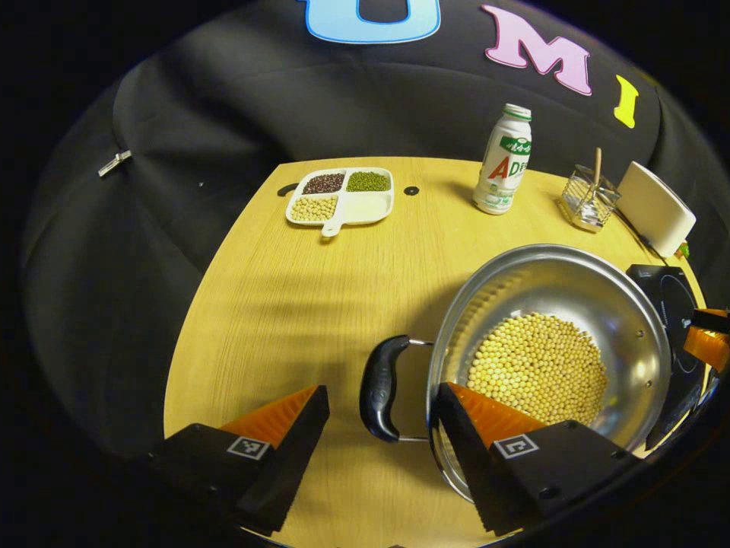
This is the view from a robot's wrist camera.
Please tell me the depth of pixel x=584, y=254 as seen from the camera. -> around 0.172 metres
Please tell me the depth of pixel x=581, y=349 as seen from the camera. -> around 0.177 metres
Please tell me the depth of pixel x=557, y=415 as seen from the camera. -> around 0.138 metres
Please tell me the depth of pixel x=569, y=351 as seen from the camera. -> around 0.180 metres
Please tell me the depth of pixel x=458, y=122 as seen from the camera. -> around 0.439 metres
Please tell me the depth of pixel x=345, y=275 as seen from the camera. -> around 0.279 metres
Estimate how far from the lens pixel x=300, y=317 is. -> around 0.246 metres
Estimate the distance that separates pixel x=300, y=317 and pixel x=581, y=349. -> around 0.317 metres
